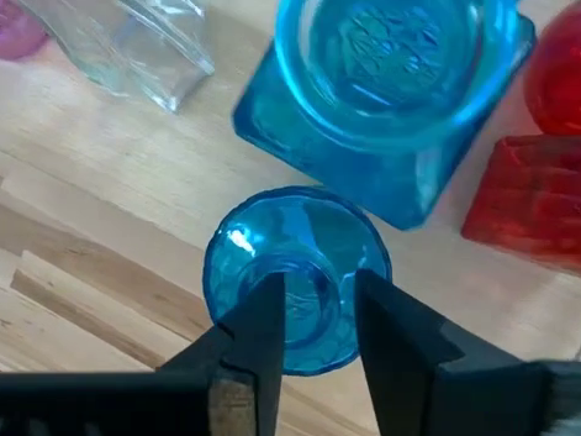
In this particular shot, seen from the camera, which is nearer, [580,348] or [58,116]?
[580,348]

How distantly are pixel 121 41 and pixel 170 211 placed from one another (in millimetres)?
96

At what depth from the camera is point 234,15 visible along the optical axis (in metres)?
0.207

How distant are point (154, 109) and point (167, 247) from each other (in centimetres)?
18.8

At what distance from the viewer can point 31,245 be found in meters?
0.396

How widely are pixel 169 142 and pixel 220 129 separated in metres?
0.029

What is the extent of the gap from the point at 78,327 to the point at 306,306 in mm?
370

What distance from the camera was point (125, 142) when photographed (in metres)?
0.221

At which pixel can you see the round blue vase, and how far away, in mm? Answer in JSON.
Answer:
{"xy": [299, 255], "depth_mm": 110}

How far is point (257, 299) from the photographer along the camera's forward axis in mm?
85

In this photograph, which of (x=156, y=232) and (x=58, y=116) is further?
(x=156, y=232)

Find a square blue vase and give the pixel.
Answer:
[397, 82]

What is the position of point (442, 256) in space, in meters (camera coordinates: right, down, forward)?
(0.076, 0.019, 0.203)

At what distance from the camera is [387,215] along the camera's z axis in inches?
4.61

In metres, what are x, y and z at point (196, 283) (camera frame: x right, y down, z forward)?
(-0.089, 0.062, 0.377)

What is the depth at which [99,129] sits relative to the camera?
0.222 m

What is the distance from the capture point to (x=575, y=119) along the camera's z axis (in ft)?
0.533

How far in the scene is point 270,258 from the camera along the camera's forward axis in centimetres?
11.1

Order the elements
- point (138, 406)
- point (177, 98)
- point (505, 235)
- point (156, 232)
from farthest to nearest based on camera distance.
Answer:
point (156, 232) → point (177, 98) → point (505, 235) → point (138, 406)
